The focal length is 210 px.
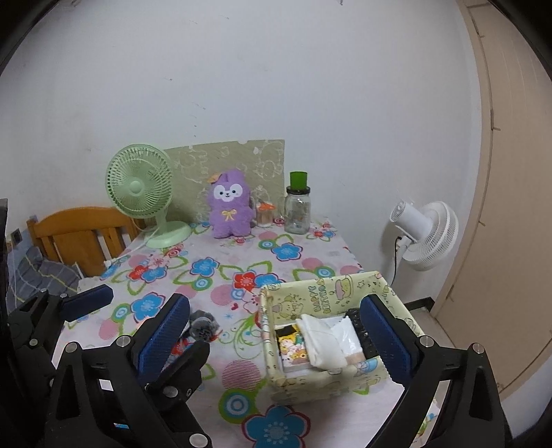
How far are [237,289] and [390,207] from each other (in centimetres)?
71.1

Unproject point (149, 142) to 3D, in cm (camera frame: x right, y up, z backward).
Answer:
(-44.0, 33.1, -60.5)

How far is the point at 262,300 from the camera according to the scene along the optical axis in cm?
27.2

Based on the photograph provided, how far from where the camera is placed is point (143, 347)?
0.06m

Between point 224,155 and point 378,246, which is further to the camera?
point 378,246

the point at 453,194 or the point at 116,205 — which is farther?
the point at 453,194

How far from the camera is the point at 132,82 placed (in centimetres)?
48.2

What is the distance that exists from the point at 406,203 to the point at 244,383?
718 mm

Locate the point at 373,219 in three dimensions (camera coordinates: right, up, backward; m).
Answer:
(0.409, 0.071, -0.813)

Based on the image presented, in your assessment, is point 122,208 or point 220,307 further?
point 122,208

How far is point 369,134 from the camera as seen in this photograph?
65.5 centimetres

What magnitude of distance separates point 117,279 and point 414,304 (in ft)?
5.12

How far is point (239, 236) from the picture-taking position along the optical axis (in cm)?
64.4

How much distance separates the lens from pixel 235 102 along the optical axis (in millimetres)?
583

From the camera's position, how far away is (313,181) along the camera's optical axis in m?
0.73

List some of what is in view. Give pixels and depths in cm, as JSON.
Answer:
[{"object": "white fan", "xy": [428, 234], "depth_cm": 62.3}, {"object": "purple plush animal", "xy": [229, 209], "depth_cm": 62.0}, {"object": "pale yellow cartoon-print box", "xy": [324, 293], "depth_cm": 31.4}]

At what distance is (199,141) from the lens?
24.85 inches

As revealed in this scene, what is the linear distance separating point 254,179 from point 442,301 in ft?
4.40
